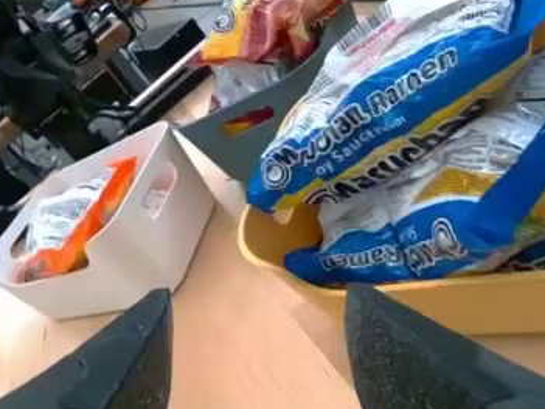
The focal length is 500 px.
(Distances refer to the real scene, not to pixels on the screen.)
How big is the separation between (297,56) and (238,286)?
0.591ft

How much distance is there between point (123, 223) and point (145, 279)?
0.163 feet

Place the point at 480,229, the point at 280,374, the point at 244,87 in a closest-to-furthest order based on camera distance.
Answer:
the point at 480,229
the point at 280,374
the point at 244,87

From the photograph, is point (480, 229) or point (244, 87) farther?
point (244, 87)

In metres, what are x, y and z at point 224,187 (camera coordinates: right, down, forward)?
(-0.048, -0.016, 0.483)

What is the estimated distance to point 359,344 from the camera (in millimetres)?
98

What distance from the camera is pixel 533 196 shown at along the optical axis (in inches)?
7.61

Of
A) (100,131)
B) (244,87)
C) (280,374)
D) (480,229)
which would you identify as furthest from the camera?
(100,131)

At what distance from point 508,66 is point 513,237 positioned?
67mm

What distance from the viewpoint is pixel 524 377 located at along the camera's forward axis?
2.75 inches

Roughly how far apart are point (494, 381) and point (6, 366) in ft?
1.616

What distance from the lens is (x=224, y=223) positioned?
435 millimetres

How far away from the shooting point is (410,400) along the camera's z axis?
80 mm

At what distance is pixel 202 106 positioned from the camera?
667 mm

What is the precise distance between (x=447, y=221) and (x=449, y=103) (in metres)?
0.049

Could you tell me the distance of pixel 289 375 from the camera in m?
0.295

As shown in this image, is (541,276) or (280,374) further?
(280,374)

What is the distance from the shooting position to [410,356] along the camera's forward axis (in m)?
0.080

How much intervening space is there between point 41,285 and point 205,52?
0.777 feet

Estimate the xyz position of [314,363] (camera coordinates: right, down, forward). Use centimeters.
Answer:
(2.4, 9.2, 29.5)

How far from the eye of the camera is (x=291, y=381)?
0.961 feet

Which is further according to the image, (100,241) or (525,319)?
(100,241)

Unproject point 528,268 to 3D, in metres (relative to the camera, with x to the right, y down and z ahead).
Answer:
(0.104, 0.026, 0.218)
